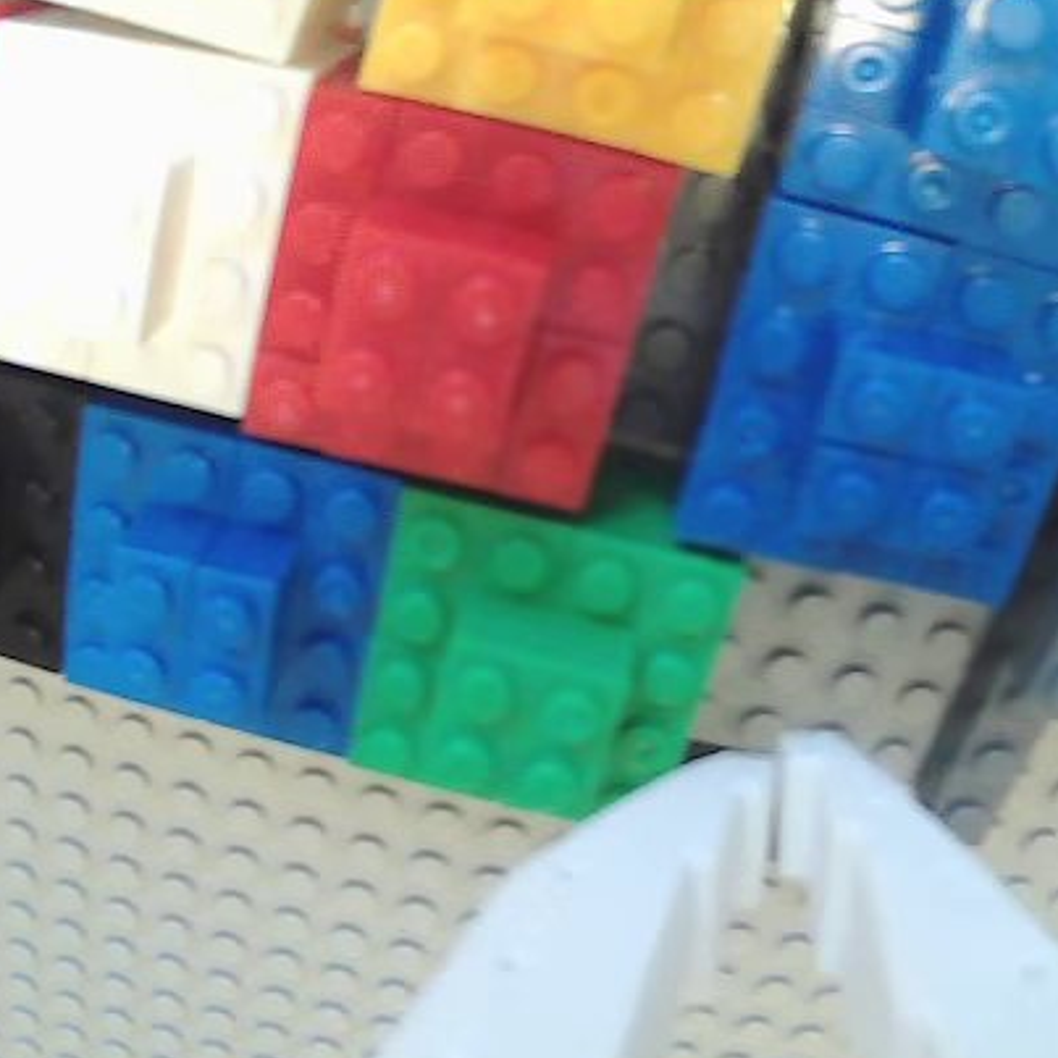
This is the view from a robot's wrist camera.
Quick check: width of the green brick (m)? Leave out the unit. 0.031
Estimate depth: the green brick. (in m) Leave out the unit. 0.122
